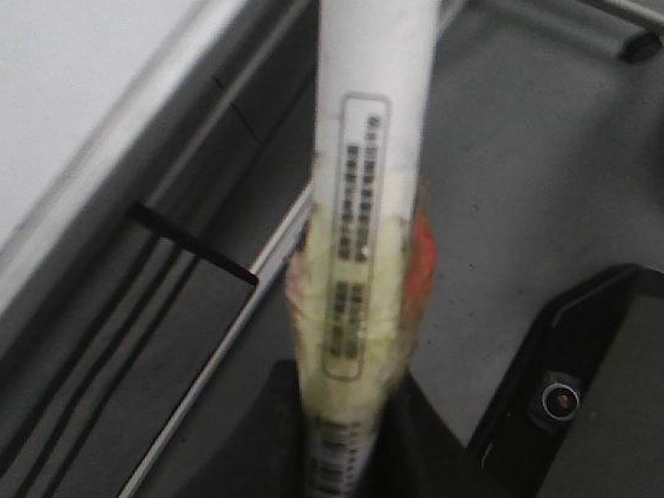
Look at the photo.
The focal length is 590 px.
Prompt: What is the direct line distance between the white marker pen seen at (372, 117) and pixel (178, 303)?
(A) 0.70 meters
(B) 0.44 meters
Response: (B) 0.44 meters

Prompt: Answer this for the image: pixel (11, 486) closer to the camera than pixel (629, 164)?
(A) Yes
(B) No
Response: (A) Yes

Prompt: At what distance from the camera does the white marker pen seen at (372, 117) appear?
(A) 0.07 meters
(B) 0.16 meters
Response: (A) 0.07 meters

Prompt: Which is at a greater distance from the camera, pixel (178, 303) or pixel (390, 211)?
(A) pixel (178, 303)
(B) pixel (390, 211)
Response: (A) pixel (178, 303)

Prompt: Find the distance between pixel (17, 22) and the camera.
(A) 0.25 meters
(B) 0.11 meters
(C) 0.17 meters
Response: (A) 0.25 meters

Prompt: Who's closer to the camera, pixel (336, 373) or pixel (611, 106)?
(A) pixel (611, 106)
(B) pixel (336, 373)
Response: (B) pixel (336, 373)

Prompt: how far away is pixel (390, 211) from pixel (17, 22)
(A) 0.24 meters
(B) 0.16 meters
Response: (A) 0.24 meters

